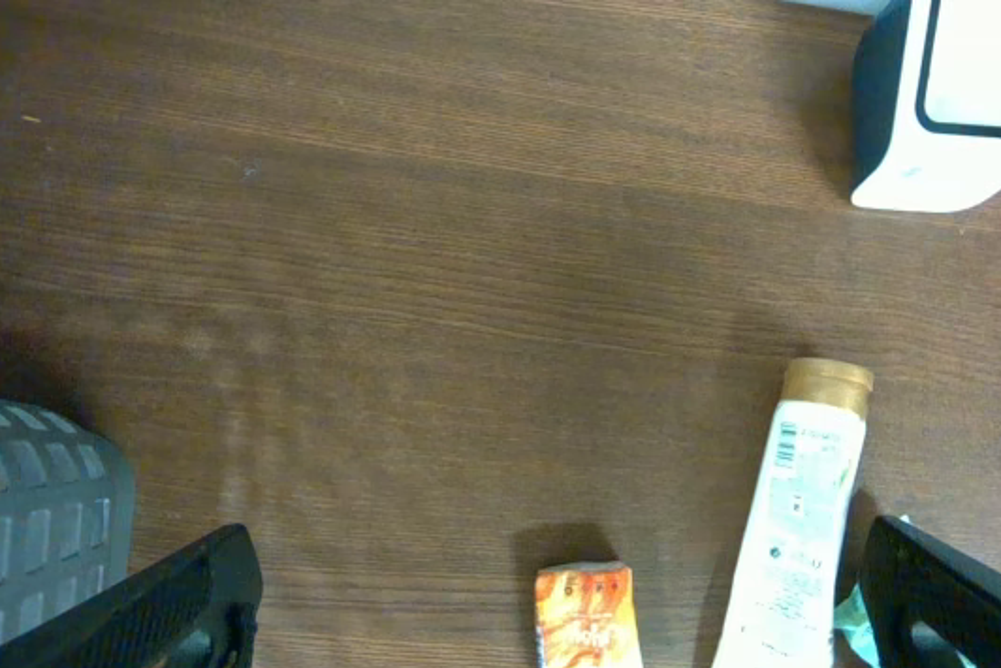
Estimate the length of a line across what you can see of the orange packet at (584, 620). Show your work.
Real size ≈ 5.3 cm
Edge pixels: (536, 622), (634, 619)
Size in the image = √((634 − 536)² + (622 − 619)²) = 98 px
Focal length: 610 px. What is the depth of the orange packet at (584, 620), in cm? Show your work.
Distance = focal length × real size / size in the image = 610 × 5.3 / 98 = 33.0 cm
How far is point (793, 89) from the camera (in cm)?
41.4
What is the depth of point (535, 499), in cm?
35.9
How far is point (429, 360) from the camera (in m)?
0.36
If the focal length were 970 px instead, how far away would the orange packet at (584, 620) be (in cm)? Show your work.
Distance = focal length × real size / size in the image = 970 × 5.3 / 98 = 52.5 cm
